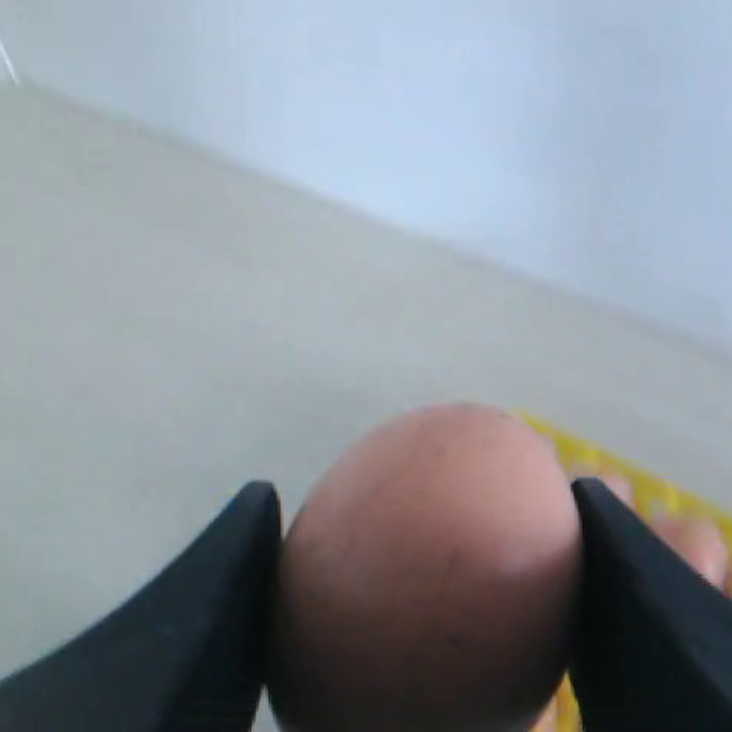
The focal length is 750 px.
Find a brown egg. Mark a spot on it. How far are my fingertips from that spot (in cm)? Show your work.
Where the fingertips would meet: at (424, 533), depth ≈ 12.0 cm
Brown egg: at (432, 572), depth ≈ 8.8 cm
Ahead = object depth - fingertip depth = 8.8 - 12.0 = -3.2 cm
Right of the fingertips ≈ 0.1 cm
Down from the fingertips ≈ -0.4 cm
Straight-line distance = √(ahead² + right² + down²) = √((-3.2)² + 0.1² + (-0.4)²) = 3.2 cm
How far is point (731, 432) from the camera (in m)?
0.520
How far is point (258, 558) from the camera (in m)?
0.102
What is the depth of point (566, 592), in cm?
9.6
